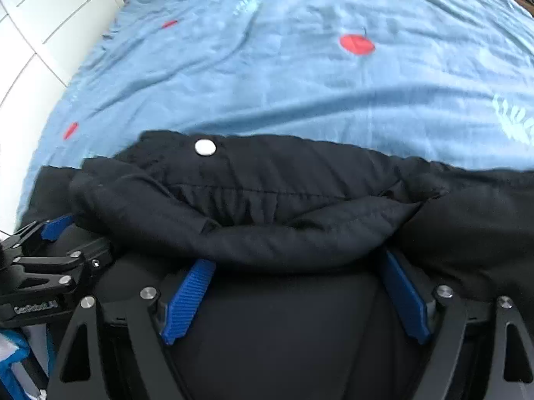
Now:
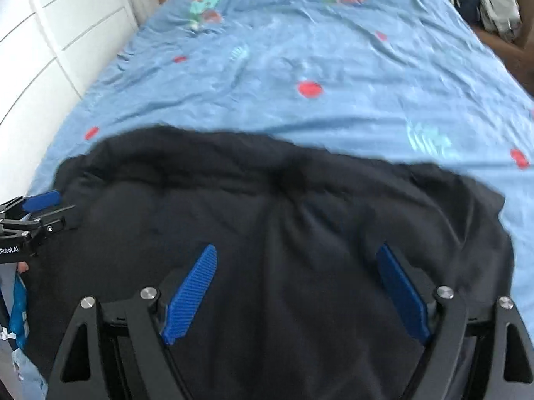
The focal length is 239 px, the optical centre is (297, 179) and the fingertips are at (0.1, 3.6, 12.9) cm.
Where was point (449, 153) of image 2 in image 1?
out of view
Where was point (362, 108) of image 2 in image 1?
[438, 74]
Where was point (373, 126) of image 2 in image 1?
[460, 102]
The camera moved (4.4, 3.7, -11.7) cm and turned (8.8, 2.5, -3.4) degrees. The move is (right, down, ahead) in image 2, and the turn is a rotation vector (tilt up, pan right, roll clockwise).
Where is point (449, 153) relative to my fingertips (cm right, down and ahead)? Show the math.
Same point in image 1: out of view, so can't triangulate
Estimated depth ≈ 27.8 cm
Right of the camera ≈ 21.0 cm
Down from the camera ≈ -3.6 cm
From the fingertips = (right, down, depth) − fingertips = (21.0, -3.6, 27.8) − (0.1, 3.6, 12.9) = (20.9, -7.2, 14.9) cm
If I closed now, would that point be between the fingertips? no
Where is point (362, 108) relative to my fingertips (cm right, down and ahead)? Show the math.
Same point in image 1: (438, 74)
Lens distortion: too large to triangulate
Estimated depth ≈ 33.6 cm
Right of the camera ≈ 9.8 cm
Down from the camera ≈ -10.6 cm
From the fingertips = (right, down, depth) − fingertips = (9.8, -10.6, 33.6) − (0.1, 3.6, 12.9) = (9.7, -14.2, 20.7) cm
If I closed now, would that point be between the fingertips? no
